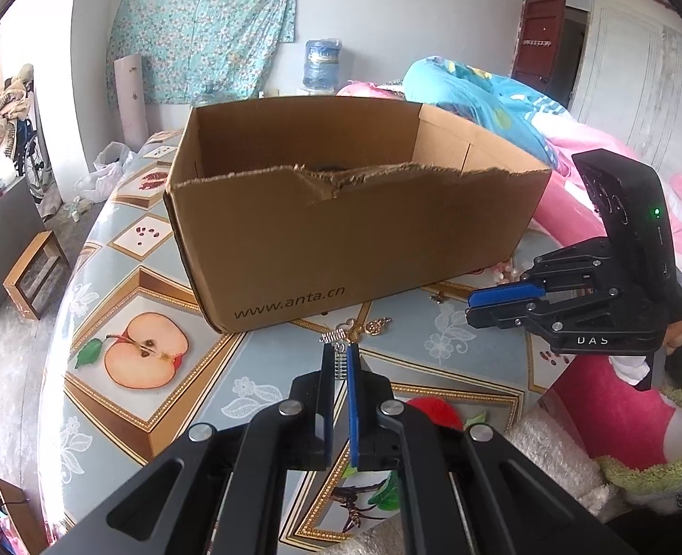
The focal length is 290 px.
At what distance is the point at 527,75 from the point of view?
1.834 meters

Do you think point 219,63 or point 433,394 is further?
point 219,63

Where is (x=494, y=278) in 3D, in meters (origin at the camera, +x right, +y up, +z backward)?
(0.151, -0.001, -0.256)

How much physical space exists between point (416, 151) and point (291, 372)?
0.347 meters

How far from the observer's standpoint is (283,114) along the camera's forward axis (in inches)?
11.22

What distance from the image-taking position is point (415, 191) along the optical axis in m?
0.154

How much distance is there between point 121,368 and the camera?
0.150m

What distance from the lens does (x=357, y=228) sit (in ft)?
0.523

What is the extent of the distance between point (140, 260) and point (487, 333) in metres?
0.315

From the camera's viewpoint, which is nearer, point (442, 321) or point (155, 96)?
point (442, 321)

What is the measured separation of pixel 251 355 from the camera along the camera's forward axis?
178 millimetres

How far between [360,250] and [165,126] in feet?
7.272

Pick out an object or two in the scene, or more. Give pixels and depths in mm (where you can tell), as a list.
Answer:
- thin silver chain (339, 366)
- cardboard box (339, 245): 164 mm

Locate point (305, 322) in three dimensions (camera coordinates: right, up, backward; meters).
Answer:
(-0.025, -0.032, -0.201)

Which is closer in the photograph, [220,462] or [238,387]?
[220,462]

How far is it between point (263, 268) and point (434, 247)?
0.121m

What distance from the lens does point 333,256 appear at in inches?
6.62

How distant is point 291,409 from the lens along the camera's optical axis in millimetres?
77
